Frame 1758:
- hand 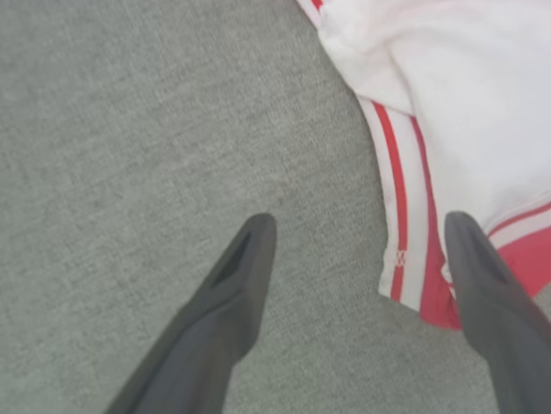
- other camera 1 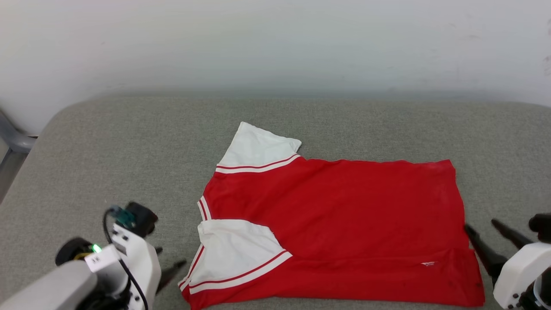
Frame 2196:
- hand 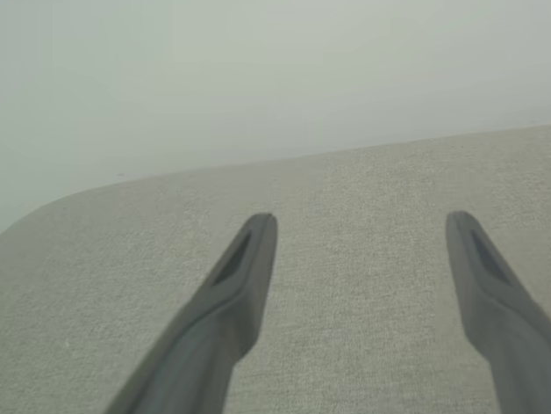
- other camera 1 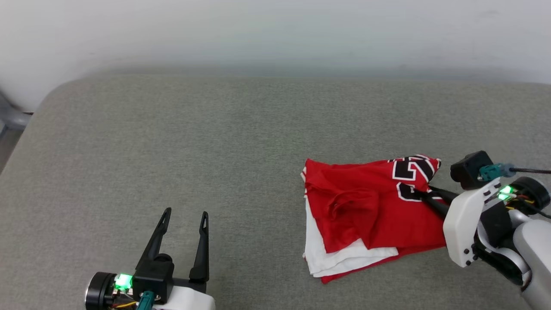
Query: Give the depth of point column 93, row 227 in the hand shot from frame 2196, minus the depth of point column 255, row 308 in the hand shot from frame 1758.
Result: 357 millimetres
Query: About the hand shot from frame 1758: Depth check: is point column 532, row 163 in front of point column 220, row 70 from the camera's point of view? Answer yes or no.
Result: Yes
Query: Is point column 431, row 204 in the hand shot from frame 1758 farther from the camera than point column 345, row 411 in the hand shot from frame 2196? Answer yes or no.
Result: No
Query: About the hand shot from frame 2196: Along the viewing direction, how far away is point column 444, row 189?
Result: Approx. 342 millimetres
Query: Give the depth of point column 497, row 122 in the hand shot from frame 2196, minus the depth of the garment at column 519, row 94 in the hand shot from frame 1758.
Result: 452 millimetres
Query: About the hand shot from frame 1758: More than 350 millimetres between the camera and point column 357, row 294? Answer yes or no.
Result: No
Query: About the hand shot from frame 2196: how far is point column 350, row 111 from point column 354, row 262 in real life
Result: Approx. 378 millimetres
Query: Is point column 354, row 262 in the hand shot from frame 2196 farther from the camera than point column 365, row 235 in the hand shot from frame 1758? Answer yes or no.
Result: Yes
